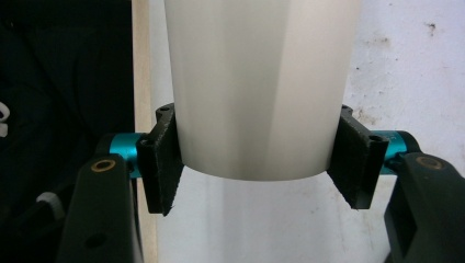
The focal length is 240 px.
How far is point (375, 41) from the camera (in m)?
0.216
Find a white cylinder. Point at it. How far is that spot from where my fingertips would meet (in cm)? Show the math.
Where the fingertips would meet: pixel (251, 145), depth: about 11.2 cm
White cylinder: pixel (260, 52), depth: about 5.8 cm
Forward = object depth - fingertip depth = 5.8 - 11.2 = -5.4 cm
Right of the fingertips: about -0.2 cm
Down from the fingertips: about -2.6 cm
Straight-line distance = sqrt(forward^2 + right^2 + down^2) = sqrt((-5.4)^2 + (-0.2)^2 + (-2.6)^2) = 6.0 cm
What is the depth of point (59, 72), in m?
0.300
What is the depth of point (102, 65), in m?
0.313
